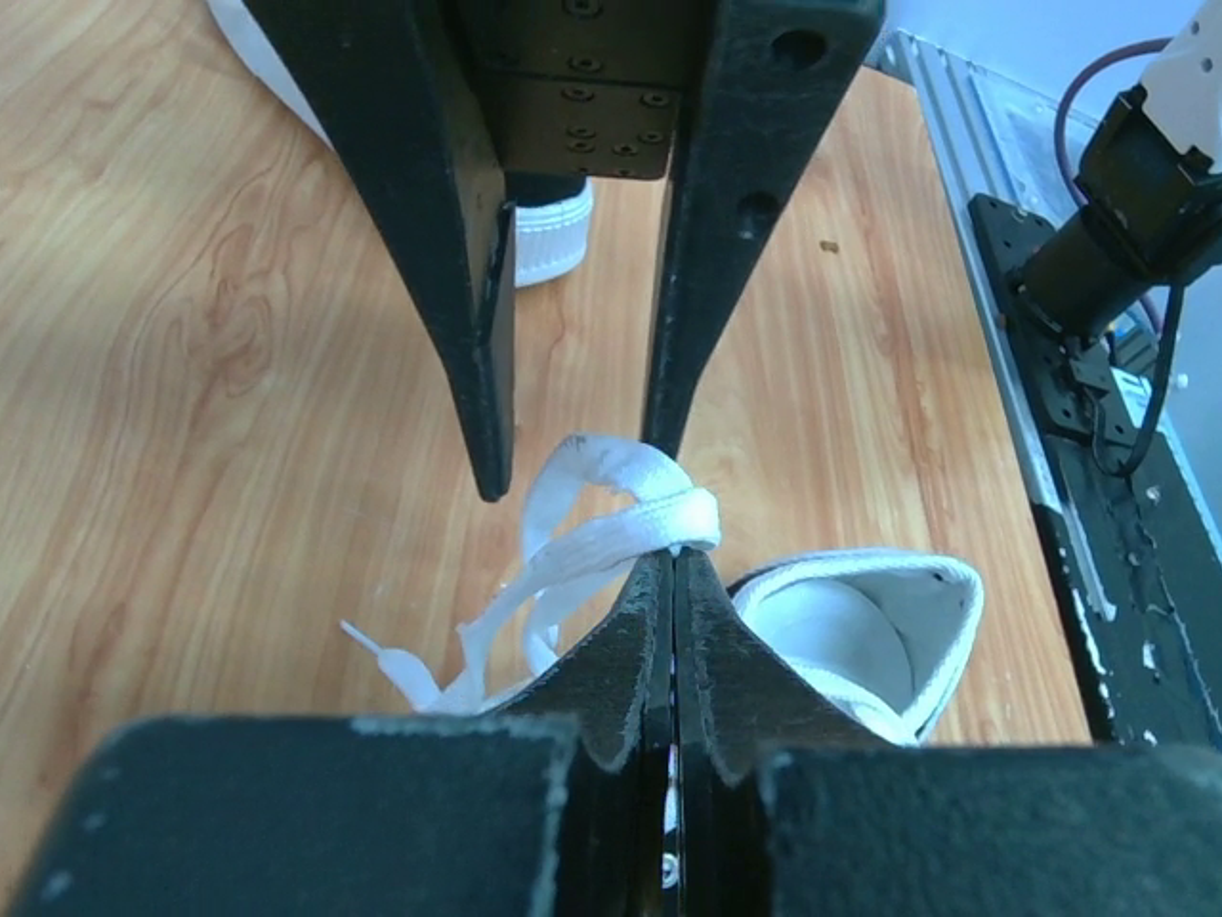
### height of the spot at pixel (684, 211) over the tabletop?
176 millimetres.

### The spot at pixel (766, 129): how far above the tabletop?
197 millimetres.

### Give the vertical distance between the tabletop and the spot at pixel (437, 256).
153 millimetres.

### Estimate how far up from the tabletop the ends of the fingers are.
137 millimetres.

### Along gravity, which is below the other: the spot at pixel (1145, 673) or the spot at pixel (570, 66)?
The spot at pixel (1145, 673).

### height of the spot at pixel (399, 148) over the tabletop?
173 millimetres.

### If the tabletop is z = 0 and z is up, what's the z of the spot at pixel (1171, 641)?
0 millimetres.

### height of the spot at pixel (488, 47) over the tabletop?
181 millimetres.

